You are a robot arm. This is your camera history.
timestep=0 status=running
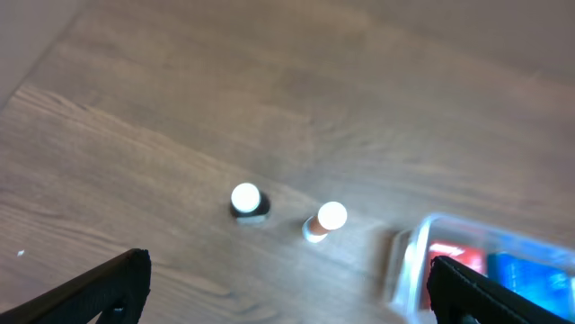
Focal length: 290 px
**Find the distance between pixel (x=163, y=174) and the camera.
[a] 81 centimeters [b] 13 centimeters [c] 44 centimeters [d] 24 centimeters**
[c]

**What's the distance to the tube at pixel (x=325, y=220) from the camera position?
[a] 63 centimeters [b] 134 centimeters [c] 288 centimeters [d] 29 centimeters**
[d]

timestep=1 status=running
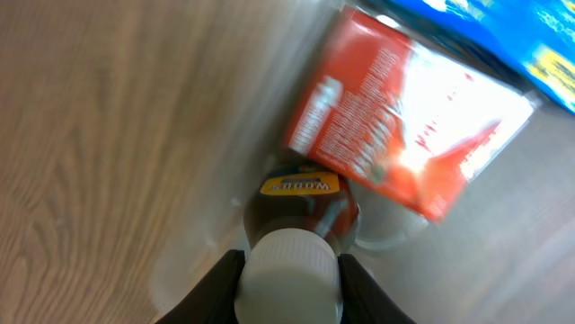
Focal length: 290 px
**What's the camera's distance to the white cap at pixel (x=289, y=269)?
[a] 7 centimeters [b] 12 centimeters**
[a]

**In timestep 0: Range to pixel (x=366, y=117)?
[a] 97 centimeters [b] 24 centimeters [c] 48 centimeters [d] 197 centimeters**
[c]

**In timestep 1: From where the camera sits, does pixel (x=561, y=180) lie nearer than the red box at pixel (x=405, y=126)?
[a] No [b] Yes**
[a]

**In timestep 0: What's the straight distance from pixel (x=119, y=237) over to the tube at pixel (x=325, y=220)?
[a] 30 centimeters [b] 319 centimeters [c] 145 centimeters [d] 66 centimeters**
[a]

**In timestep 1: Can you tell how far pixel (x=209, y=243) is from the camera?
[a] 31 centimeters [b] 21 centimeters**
[b]

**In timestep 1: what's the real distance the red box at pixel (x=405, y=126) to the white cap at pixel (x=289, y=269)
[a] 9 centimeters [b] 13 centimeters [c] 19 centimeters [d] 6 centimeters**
[a]

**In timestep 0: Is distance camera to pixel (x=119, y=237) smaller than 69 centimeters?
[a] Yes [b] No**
[a]

